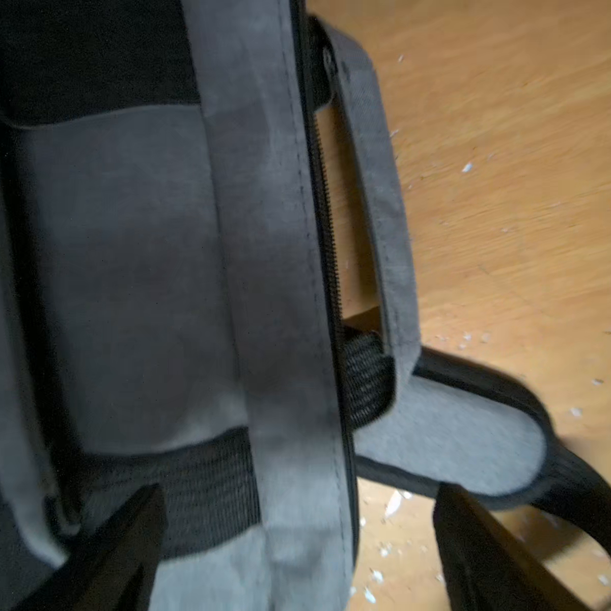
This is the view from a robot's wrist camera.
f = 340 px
(1) Needed: the hand-frame displacement taking the fingertips to the grey hand strap at (350, 66).
Solution: I'd say 2.6 centimeters to the right, 10.5 centimeters up and 9.5 centimeters forward.
